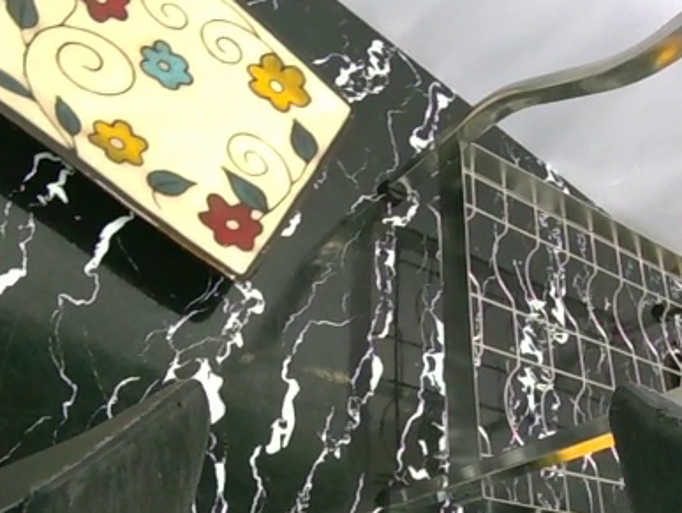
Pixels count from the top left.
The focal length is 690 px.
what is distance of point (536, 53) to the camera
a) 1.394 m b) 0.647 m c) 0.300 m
b) 0.647 m
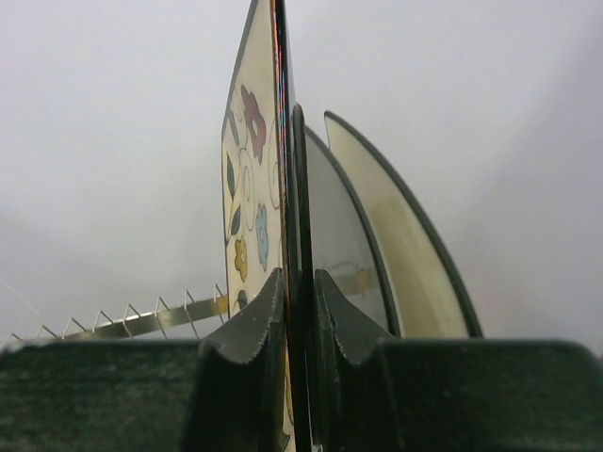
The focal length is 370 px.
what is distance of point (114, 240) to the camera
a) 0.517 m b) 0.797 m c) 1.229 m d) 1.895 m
a) 0.517 m
